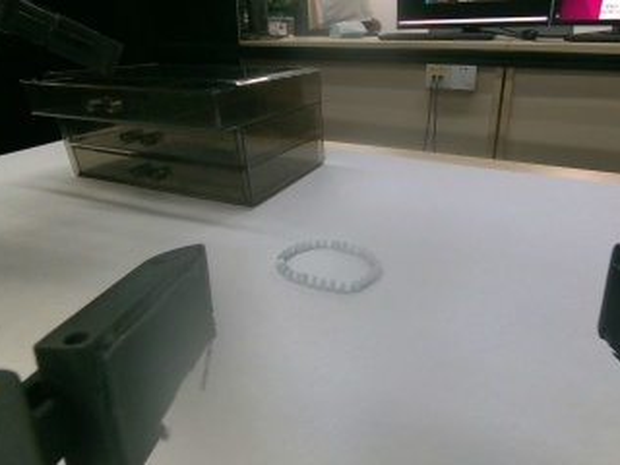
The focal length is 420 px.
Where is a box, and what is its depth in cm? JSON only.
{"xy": [185, 132], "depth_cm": 36.0}
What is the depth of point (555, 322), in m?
0.23
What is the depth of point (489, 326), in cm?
22.2
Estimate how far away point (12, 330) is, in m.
0.23
